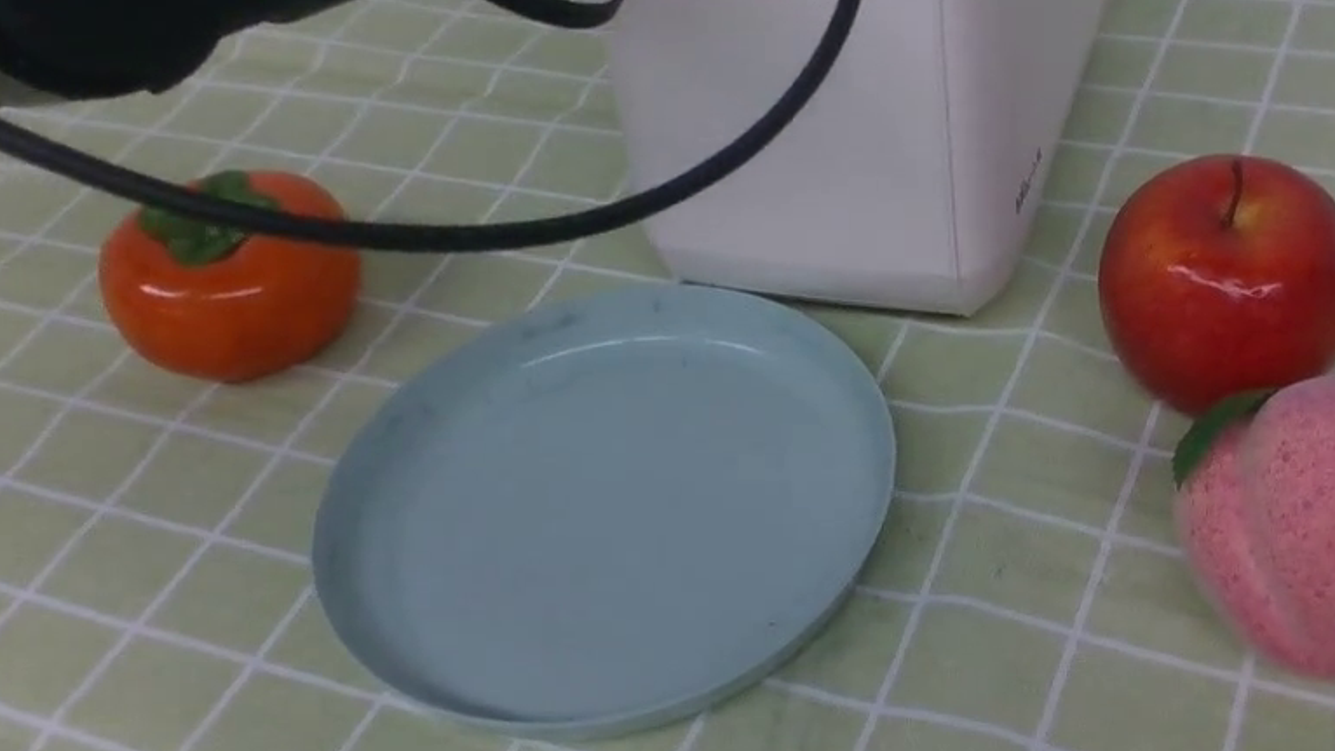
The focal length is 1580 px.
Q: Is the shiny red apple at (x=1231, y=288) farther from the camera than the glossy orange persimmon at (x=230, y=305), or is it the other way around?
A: The glossy orange persimmon.
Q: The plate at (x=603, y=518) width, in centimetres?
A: About 18.9 centimetres.
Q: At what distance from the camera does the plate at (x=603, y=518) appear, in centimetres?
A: About 52.2 centimetres.
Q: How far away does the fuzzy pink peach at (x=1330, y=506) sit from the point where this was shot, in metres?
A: About 0.406 metres.
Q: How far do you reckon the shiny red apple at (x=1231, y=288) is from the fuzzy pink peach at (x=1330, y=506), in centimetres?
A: About 9.1 centimetres.
